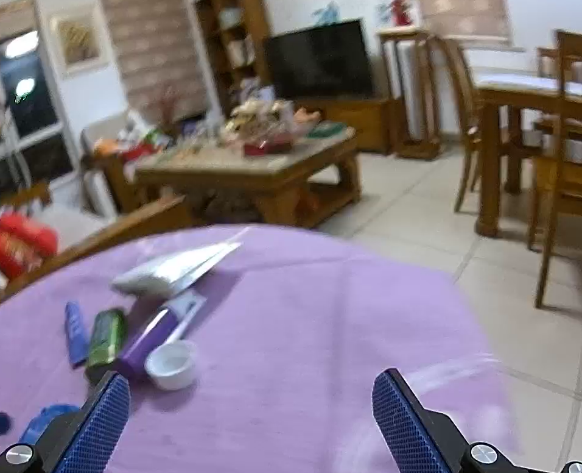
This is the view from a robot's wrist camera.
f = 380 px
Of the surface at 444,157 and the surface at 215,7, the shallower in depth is the surface at 444,157.
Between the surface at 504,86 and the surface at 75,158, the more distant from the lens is the surface at 75,158.
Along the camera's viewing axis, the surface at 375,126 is 316cm out.
